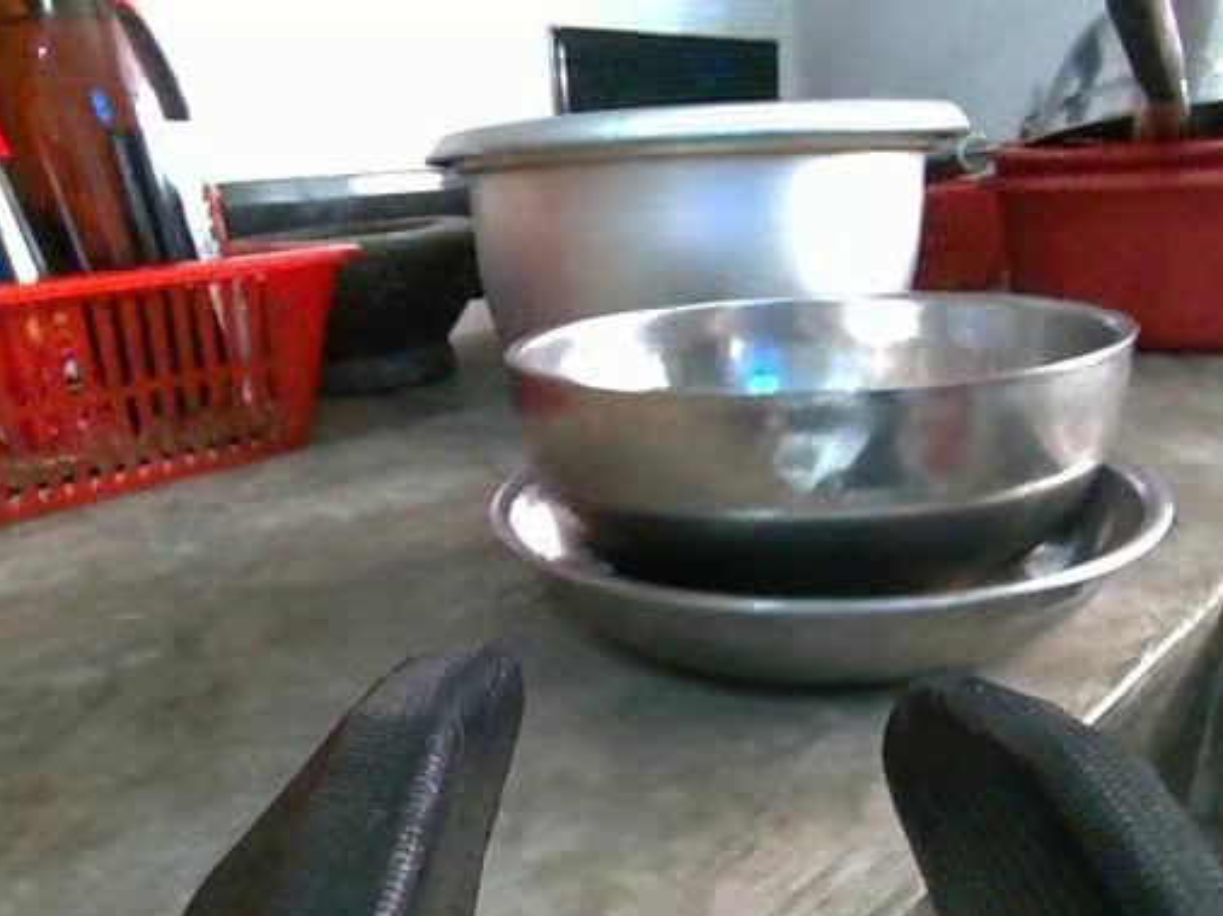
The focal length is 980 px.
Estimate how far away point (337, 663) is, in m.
0.242
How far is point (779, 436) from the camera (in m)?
0.178
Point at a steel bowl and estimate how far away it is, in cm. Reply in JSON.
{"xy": [779, 445], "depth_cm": 17.9}
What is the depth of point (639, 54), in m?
0.807
